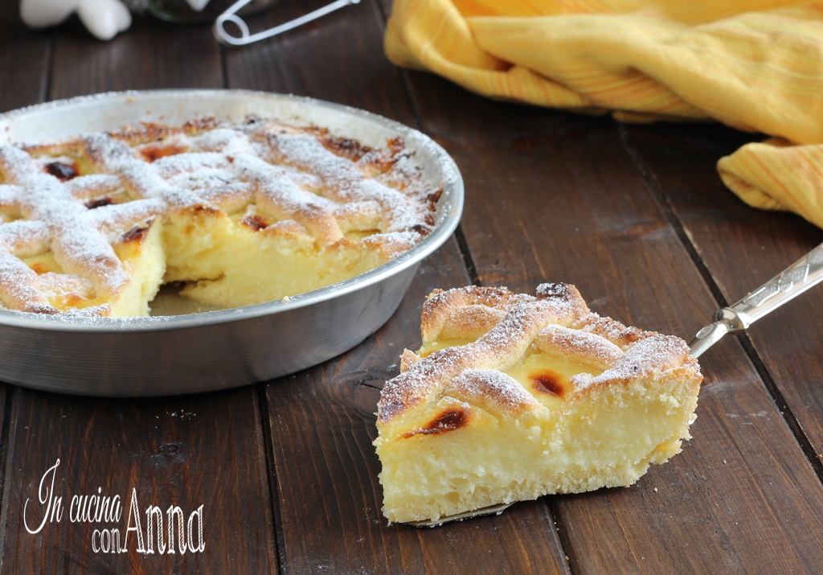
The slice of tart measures 74mm across.
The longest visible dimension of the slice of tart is 115mm.
